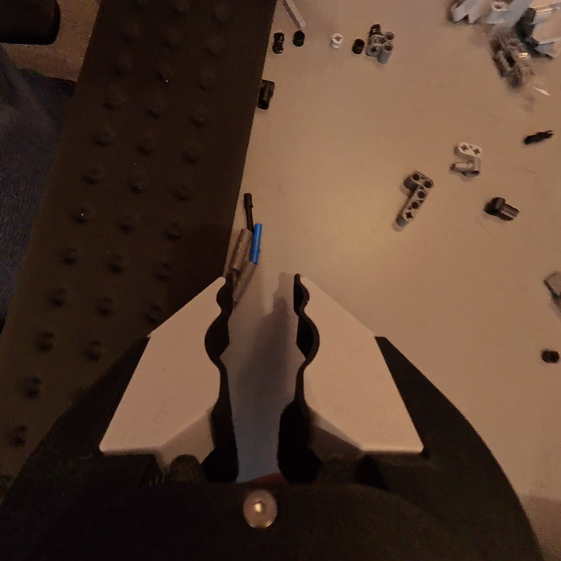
From where the picture was taken, point (247, 219) is about 17.4 cm away.
A string stretched from point (435, 18) to point (393, 150) would measure 10.6 cm.
In camera coordinates, point (197, 180) has a depth of 15.8 cm.
